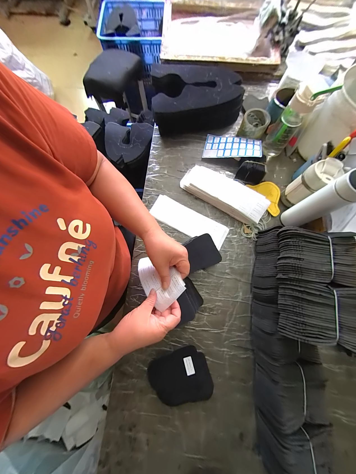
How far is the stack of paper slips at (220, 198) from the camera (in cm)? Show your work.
Edges: (187, 172), (263, 215)
Physical size ~ 29.4 cm
Size in pixels = sqrt((263 - 187)**2 + (215 - 172)**2) = 87 px
Focal length ~ 160 px
Distance = focal length * physical size / size in pixels = 160 * 29.4 / 87 = 54.1 cm
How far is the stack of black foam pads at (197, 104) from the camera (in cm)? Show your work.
Edges: (151, 99), (242, 99)
Physical size ~ 34.8 cm
Size in pixels = 242 - 151 = 91 px
Distance = focal length * physical size / size in pixels = 160 * 34.8 / 91 = 61.2 cm
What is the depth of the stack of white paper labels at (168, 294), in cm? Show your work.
Edges: (141, 258), (173, 302)
Physical size ~ 12.0 cm
Size in pixels = sqrt((173 - 141)**2 + (302 - 258)**2) = 54 px
Distance = focal length * physical size / size in pixels = 160 * 12.0 / 54 = 35.6 cm
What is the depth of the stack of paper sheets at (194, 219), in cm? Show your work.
Edges: (153, 204), (224, 241)
Physical size ~ 27.0 cm
Size in pixels = sqrt((224 - 153)**2 + (241 - 204)**2) = 80 px
Distance = focal length * physical size / size in pixels = 160 * 27.0 / 80 = 54.0 cm
